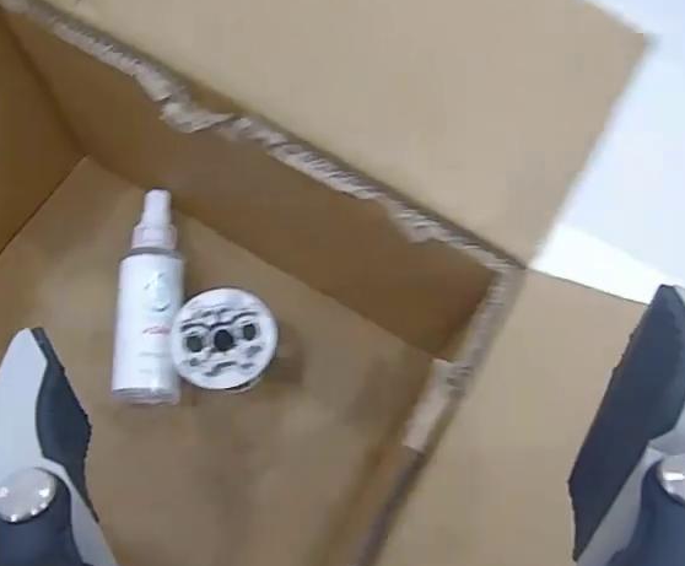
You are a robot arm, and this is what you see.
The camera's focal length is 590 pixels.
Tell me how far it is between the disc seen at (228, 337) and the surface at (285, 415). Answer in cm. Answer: 7.1 centimetres
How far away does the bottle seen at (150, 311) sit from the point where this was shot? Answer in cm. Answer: 35.2 centimetres
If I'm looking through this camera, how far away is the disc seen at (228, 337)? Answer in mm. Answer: 335 millimetres
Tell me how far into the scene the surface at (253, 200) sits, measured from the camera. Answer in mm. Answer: 330 millimetres
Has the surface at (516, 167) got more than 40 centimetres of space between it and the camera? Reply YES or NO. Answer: NO
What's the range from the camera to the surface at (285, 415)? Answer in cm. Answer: 37.5 centimetres
